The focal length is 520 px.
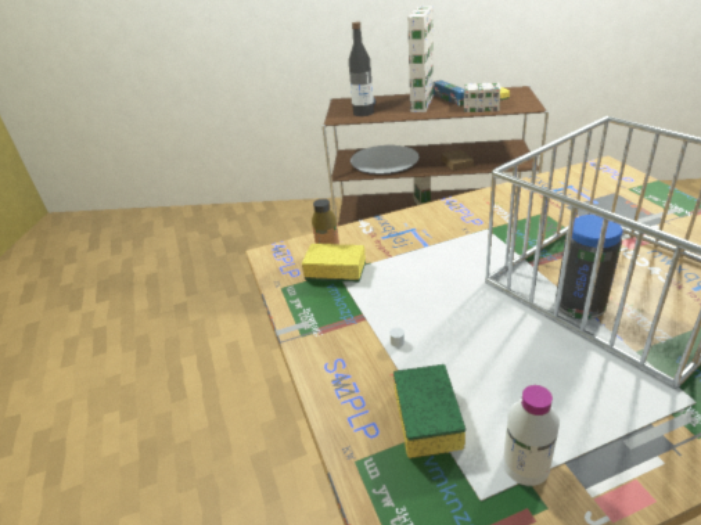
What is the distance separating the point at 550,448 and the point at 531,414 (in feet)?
0.16

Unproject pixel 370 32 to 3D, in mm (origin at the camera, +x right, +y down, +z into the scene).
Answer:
(105, -1177, 2687)

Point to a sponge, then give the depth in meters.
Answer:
(334, 262), 0.908 meters

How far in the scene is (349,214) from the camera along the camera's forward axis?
2163 millimetres

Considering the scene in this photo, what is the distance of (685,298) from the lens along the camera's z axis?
0.80 metres

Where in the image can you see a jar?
[583,266]

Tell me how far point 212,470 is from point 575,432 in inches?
55.08

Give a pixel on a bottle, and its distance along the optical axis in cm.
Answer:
(531, 437), 52.6 cm

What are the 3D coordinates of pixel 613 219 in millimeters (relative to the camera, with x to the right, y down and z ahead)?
(324, -53, 630)

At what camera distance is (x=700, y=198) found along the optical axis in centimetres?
82.0

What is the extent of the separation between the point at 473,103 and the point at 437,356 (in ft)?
4.18

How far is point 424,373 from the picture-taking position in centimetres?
67.2

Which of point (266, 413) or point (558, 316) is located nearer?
point (558, 316)

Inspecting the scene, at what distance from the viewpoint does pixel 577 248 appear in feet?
2.36

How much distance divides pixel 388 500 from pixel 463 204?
0.69 metres

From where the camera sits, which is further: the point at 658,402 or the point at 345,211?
the point at 345,211

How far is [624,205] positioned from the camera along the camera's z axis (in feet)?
3.43

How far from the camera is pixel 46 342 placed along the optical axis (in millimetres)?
2350

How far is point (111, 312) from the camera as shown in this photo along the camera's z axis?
2488 millimetres
